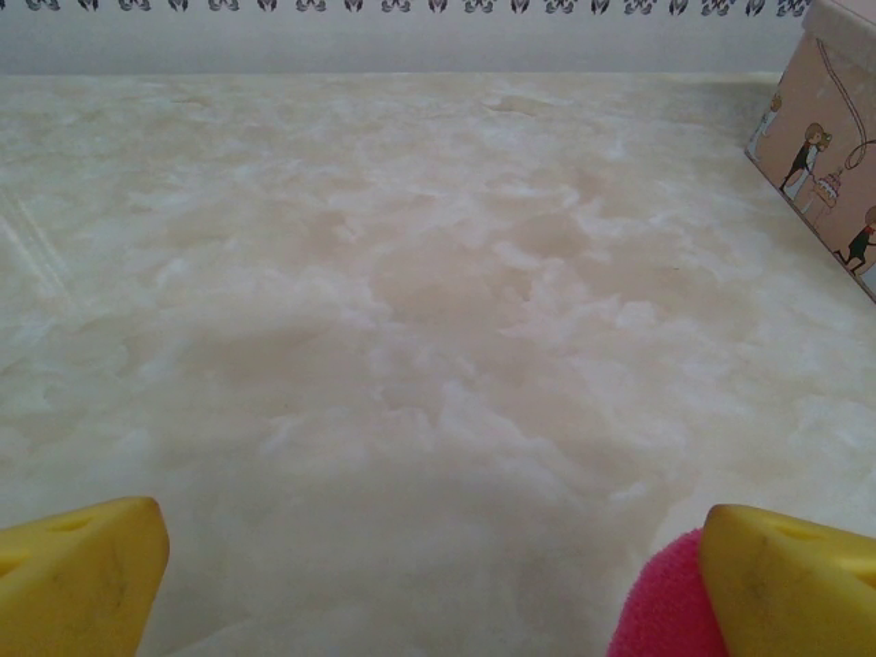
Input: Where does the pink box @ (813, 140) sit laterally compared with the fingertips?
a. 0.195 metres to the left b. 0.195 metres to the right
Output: b
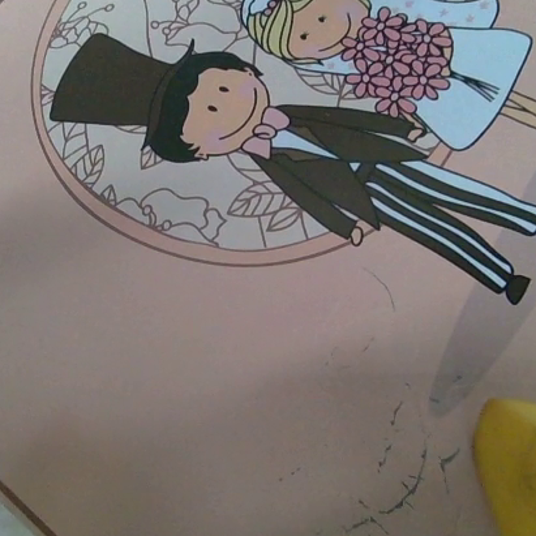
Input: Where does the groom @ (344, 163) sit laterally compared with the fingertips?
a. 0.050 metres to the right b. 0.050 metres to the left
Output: a
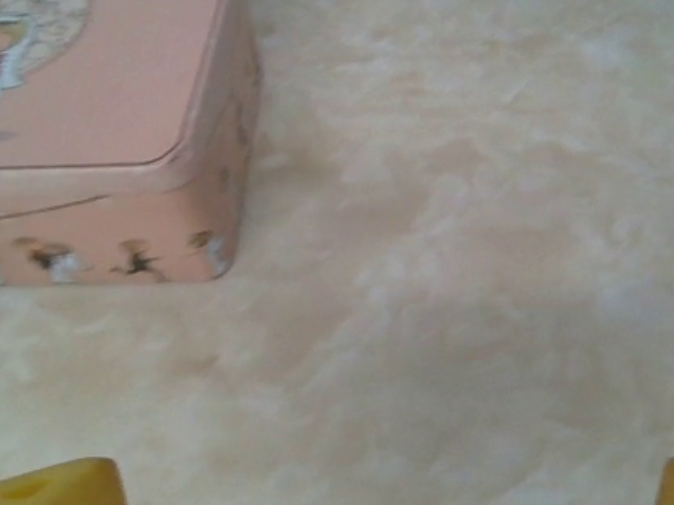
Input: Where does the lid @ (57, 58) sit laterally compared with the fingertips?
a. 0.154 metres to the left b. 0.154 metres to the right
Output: a
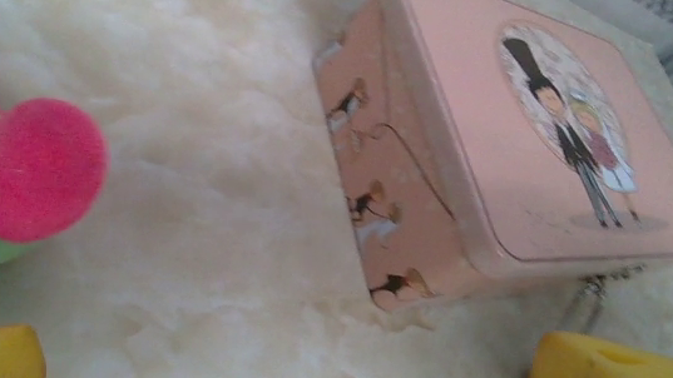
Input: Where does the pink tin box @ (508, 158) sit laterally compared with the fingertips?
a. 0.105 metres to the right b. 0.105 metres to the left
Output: a
